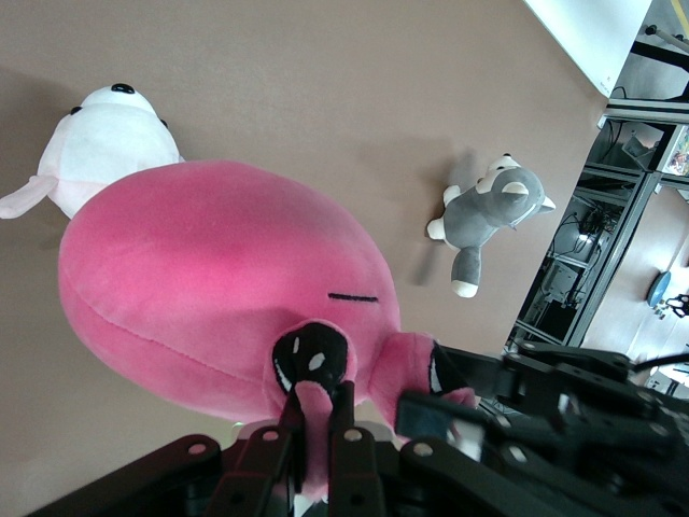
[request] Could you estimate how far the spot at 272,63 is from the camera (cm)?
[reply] 50.4 cm.
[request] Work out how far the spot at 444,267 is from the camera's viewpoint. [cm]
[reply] 83.2 cm.
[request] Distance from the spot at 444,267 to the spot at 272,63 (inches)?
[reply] 19.7 in.
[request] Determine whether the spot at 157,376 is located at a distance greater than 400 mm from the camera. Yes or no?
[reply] No.
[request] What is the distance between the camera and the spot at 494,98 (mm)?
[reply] 757 mm.
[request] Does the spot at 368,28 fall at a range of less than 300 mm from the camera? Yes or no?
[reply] No.
